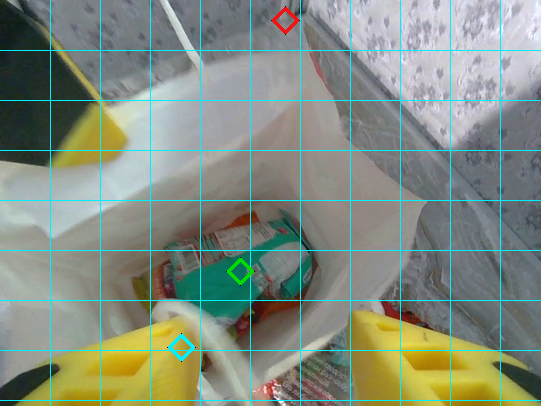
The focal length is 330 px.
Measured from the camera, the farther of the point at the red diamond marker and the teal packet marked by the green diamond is the point at the red diamond marker.
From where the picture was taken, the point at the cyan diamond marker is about 7.5 centimeters away.
